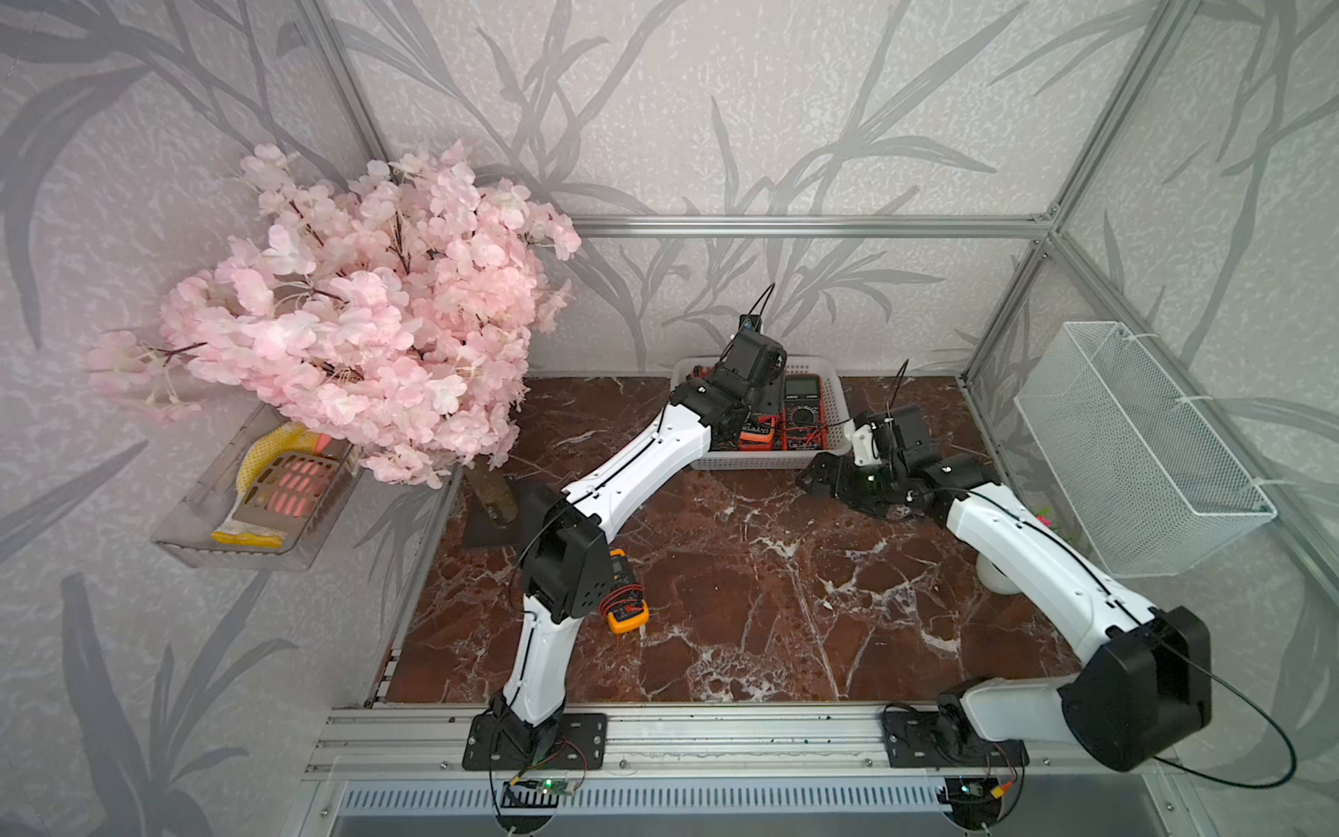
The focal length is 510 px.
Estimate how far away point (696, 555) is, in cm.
94.7
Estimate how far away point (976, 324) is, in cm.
117.3
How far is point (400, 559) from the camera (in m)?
0.95
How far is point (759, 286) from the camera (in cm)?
109.2
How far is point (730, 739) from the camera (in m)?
0.77
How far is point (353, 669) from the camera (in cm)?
83.2
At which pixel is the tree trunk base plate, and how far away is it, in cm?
(497, 490), 90.6 cm
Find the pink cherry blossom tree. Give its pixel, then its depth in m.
(395, 308), 0.466 m
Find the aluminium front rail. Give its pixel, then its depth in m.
(750, 738), 0.767 m
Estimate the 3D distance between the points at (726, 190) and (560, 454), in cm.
62.1
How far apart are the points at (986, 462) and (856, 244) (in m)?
0.53
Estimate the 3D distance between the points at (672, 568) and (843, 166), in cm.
77.8
